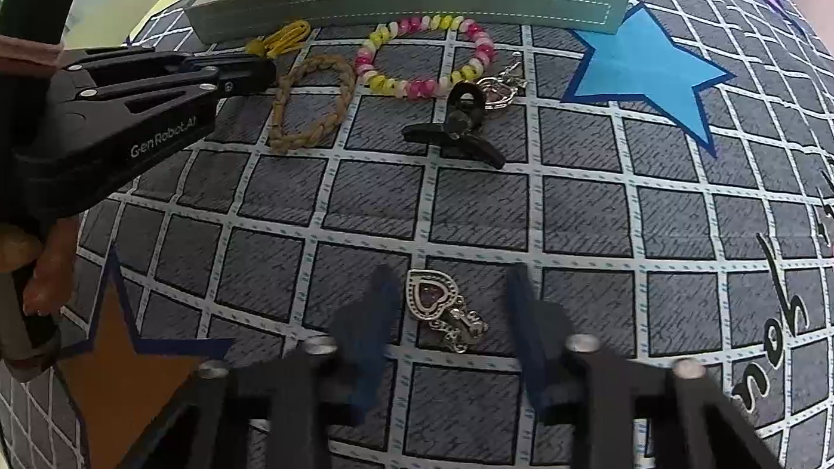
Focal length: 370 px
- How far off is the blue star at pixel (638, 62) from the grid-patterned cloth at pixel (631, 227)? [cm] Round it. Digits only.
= 11
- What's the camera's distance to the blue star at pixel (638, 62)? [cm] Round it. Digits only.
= 19
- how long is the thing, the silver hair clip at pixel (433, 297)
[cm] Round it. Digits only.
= 3
